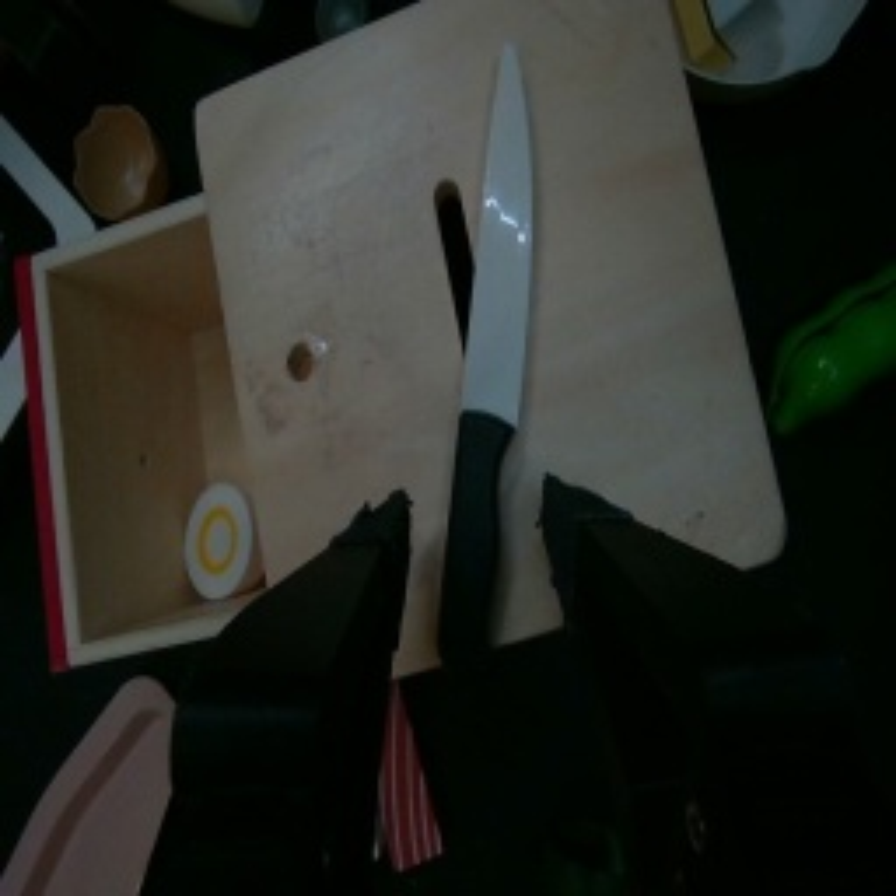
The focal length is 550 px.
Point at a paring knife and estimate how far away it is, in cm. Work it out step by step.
Position in the image: (498, 316)
Edges: (465, 355), (524, 361)
Span in pixels = sqrt((524 - 465)^2 + (361 - 355)^2) = 59 px
Actual span ≈ 1.7 cm
Depth = focal length * actual span / span in pixels = 550 * 1.7 / 59 = 15.8 cm
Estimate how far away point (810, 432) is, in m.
0.242
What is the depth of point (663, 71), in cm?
15.7
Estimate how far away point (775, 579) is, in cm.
24.1
